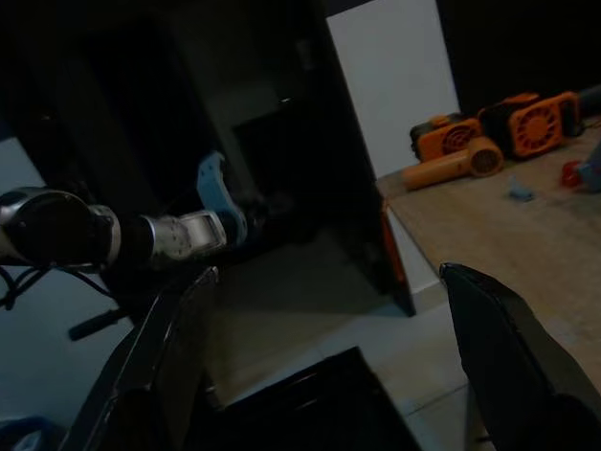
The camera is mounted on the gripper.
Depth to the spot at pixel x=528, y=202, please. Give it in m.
About 0.416 m.
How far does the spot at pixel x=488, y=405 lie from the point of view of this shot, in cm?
About 7.7 cm.
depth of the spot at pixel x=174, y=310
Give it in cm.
About 7.5 cm.
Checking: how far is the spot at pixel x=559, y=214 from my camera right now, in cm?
About 36.9 cm.
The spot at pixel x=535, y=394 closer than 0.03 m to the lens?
No.
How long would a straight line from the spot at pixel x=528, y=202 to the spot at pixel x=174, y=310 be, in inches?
About 17.2 in.
